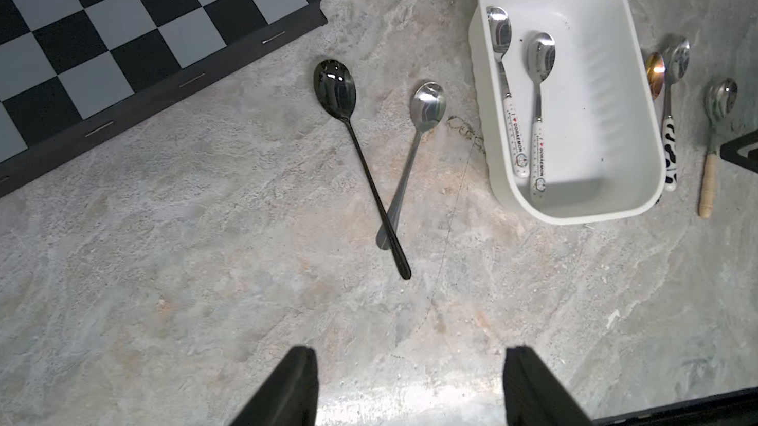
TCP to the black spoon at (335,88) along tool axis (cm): 26
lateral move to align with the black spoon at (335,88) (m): left by 0.07
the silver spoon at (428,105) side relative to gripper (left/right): right
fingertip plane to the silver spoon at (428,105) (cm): 26
